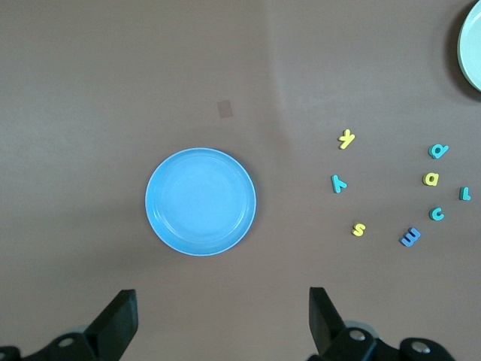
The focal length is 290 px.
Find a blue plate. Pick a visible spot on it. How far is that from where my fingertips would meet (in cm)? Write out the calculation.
Where the fingertips would meet: at (224, 294), depth ~ 16.4 cm
Blue plate: at (200, 201), depth ~ 54.3 cm
Ahead = object depth - fingertip depth = 54.3 - 16.4 = 37.9 cm
Right of the fingertips ~ -6.9 cm
Down from the fingertips ~ -3.0 cm
Total distance = sqrt(ahead**2 + right**2 + down**2) = sqrt(37.9**2 + (-6.9)**2 + (-3.0)**2) = 38.6 cm
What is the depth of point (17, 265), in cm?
54.2
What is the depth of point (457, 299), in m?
0.60
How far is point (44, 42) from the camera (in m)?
0.50
